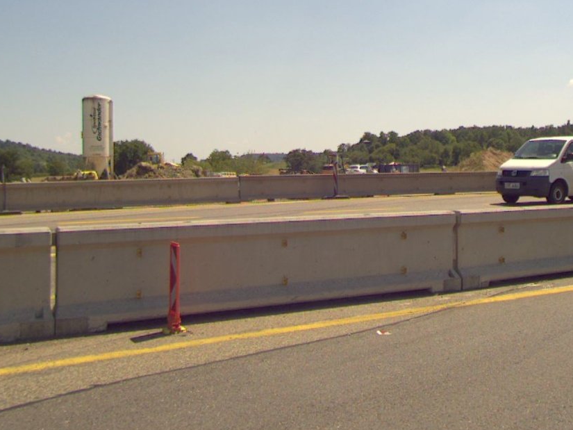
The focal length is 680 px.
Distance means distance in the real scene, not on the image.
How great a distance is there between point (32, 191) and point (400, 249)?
14.3 meters

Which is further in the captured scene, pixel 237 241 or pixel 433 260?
pixel 433 260

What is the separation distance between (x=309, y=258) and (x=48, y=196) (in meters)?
14.2

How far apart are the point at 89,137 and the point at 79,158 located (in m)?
2.02

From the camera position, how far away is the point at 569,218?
27.0ft

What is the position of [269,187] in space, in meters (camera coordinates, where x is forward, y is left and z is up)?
(21.97, 0.52, 0.86)

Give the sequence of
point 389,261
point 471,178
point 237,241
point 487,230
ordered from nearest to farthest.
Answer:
point 237,241
point 389,261
point 487,230
point 471,178

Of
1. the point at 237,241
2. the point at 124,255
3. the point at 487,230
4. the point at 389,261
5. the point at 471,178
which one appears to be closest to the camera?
the point at 124,255

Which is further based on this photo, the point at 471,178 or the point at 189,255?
the point at 471,178

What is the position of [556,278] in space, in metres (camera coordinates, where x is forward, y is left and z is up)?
(7.33, -2.91, -0.66)

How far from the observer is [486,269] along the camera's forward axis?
741 cm

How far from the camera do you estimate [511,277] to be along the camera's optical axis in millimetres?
7458

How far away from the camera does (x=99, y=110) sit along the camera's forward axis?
60.4 m

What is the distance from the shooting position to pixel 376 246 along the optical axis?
6852 millimetres

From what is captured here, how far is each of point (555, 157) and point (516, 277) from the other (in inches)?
511

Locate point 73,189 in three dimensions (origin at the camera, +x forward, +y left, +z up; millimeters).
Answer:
(19321, 5880, 711)

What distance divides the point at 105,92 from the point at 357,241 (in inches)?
2265

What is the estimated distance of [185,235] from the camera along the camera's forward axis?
5.98 meters

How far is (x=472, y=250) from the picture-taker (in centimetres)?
746

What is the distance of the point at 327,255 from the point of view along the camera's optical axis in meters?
6.58

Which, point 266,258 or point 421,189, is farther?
point 421,189

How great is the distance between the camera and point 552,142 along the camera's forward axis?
21086 millimetres

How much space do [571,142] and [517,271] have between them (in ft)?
43.2
